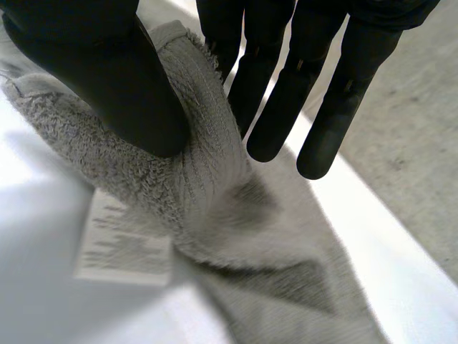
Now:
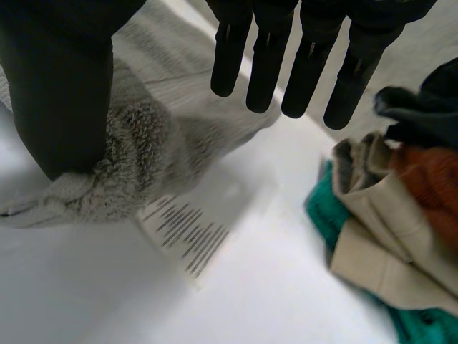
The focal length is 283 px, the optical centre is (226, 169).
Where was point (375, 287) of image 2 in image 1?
out of view
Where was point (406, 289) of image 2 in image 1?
out of view
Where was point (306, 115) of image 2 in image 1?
[425, 251]
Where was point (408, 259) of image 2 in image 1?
out of view
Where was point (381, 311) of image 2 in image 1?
out of view
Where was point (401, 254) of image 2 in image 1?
out of view
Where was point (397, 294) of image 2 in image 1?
out of view
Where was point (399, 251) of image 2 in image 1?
out of view
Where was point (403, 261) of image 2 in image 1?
out of view
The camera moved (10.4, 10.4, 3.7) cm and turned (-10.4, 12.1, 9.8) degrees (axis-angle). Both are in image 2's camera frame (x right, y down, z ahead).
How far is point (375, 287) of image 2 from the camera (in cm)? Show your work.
Match in image 1: out of view, so can't triangulate
Estimated depth ≈ 18.5 cm
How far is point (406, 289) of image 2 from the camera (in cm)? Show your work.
Match in image 1: out of view, so can't triangulate
Estimated depth ≈ 18.0 cm
